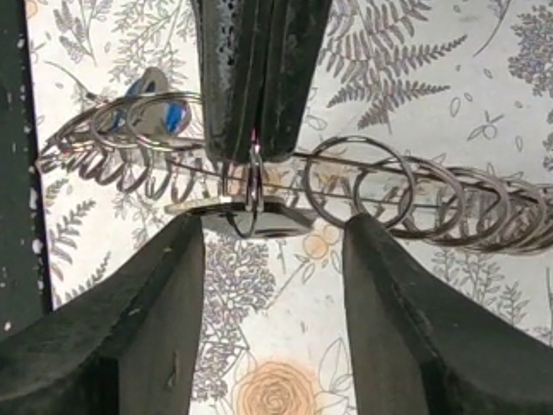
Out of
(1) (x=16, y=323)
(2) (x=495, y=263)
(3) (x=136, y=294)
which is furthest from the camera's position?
(1) (x=16, y=323)

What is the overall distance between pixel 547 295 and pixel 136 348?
302 mm

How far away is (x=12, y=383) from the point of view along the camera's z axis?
69 millimetres

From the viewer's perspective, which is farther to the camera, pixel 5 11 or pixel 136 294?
pixel 5 11

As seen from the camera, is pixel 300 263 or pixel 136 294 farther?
pixel 300 263

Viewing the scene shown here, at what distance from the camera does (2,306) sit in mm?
392

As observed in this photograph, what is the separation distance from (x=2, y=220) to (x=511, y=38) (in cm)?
28.1

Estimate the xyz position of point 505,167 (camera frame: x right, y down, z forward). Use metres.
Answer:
(0.111, -0.020, 0.360)

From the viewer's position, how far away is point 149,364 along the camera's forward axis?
0.306 ft

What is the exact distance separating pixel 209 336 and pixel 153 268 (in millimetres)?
267

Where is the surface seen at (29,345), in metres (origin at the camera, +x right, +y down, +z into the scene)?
(-0.028, 0.015, 0.085)

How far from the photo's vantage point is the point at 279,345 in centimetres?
36.9

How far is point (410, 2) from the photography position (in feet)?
1.23

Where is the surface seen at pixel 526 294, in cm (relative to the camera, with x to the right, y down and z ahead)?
(11.7, 4.0, 35.3)

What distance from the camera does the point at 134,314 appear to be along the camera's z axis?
0.307 feet

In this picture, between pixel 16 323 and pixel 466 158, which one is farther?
pixel 16 323

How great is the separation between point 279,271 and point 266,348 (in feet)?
0.12

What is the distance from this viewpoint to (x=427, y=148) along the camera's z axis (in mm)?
367

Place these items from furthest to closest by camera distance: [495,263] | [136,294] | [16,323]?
[16,323] > [495,263] > [136,294]

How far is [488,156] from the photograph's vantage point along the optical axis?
362 mm

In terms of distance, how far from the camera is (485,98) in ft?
1.20

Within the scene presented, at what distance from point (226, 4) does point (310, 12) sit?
0.01 meters

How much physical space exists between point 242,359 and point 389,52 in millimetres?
170
